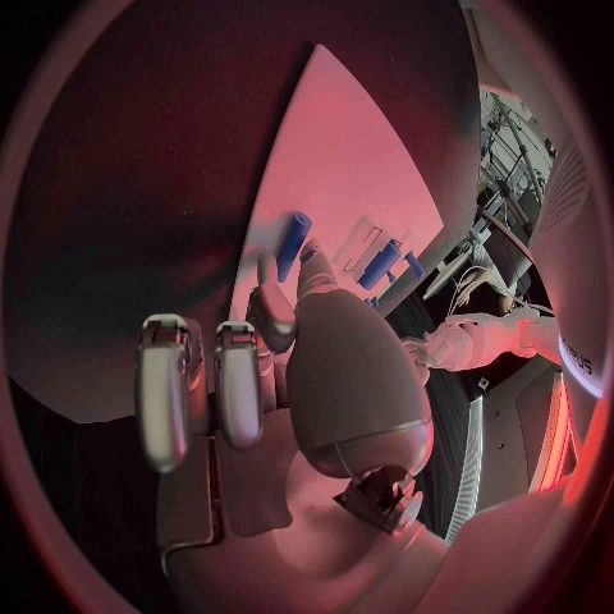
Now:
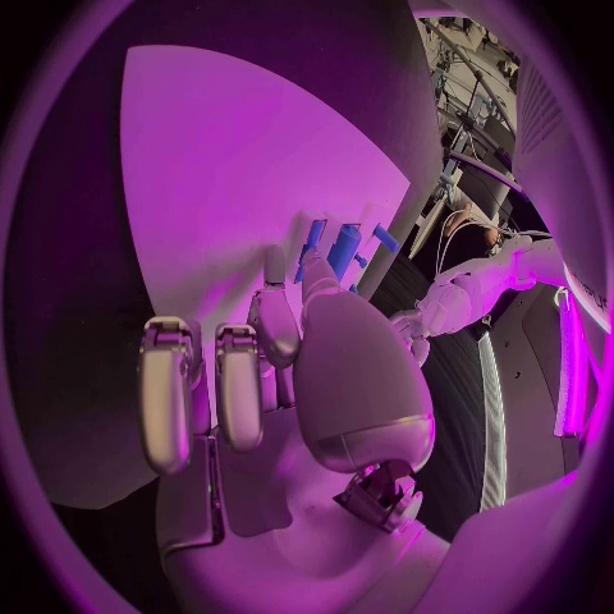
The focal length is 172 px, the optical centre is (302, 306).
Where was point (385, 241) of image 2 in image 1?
[414, 266]
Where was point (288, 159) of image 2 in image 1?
[372, 174]
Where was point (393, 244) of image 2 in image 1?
[420, 272]
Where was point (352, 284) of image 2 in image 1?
[375, 296]
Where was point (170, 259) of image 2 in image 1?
[277, 203]
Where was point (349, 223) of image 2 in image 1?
[395, 239]
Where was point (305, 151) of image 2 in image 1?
[382, 173]
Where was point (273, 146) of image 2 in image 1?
[367, 161]
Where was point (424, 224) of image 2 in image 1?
[444, 271]
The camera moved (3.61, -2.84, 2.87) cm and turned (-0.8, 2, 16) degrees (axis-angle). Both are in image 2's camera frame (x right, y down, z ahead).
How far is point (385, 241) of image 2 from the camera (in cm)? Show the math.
Same point in image 1: (414, 266)
Lens distortion: too large to triangulate
Estimated depth ≈ 23.9 cm
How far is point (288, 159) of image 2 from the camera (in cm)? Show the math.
Same point in image 1: (372, 174)
Lens distortion: too large to triangulate
Estimated depth ≈ 9.3 cm
